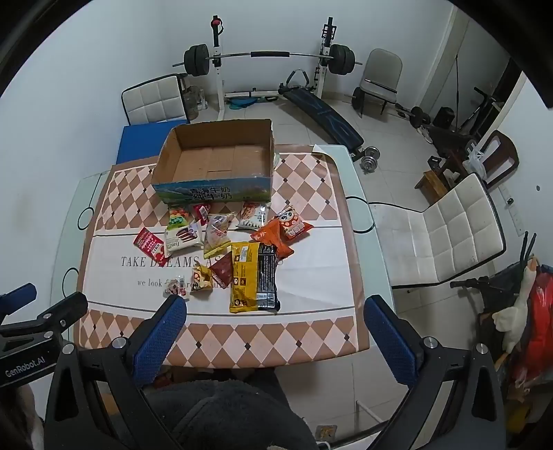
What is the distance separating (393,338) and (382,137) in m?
2.338

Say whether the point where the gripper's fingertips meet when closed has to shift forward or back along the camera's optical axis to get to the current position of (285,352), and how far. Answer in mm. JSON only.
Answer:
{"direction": "forward", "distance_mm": 306}

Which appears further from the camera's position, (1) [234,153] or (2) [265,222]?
(1) [234,153]

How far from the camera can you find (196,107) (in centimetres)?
186.8

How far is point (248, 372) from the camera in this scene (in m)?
0.878

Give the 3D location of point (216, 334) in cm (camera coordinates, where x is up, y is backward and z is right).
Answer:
(-23.1, -44.4, -13.6)

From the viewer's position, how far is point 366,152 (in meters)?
1.632

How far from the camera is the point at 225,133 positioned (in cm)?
63.6

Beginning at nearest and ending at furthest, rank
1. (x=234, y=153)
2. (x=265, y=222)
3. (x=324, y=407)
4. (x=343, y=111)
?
(x=265, y=222) < (x=234, y=153) < (x=324, y=407) < (x=343, y=111)

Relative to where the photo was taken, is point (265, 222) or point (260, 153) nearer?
point (265, 222)

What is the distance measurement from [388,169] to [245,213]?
5.382 feet

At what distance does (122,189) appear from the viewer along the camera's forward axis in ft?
2.000

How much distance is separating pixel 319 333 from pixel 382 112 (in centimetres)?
261.6

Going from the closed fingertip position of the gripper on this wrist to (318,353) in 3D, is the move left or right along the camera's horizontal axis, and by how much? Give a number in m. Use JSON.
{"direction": "right", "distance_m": 0.098}

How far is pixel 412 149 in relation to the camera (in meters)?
1.843

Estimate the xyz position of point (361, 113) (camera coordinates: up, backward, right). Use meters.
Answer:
(1.342, -1.951, 0.951)

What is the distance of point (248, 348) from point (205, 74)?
6.576ft

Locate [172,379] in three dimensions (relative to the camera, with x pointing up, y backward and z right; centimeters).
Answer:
(-71.1, -78.0, -50.8)

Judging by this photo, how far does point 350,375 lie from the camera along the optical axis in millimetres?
951

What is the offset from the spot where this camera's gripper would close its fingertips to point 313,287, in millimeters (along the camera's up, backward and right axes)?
(-90, -374, 92)

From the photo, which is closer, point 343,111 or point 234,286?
point 234,286

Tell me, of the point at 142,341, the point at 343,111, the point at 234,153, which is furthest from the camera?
the point at 343,111

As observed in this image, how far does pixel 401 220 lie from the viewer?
0.930 meters

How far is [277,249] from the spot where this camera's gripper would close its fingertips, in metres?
0.363

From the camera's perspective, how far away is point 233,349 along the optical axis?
0.433 metres

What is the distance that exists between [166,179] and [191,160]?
4.92 inches

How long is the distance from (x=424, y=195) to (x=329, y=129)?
1.035 metres
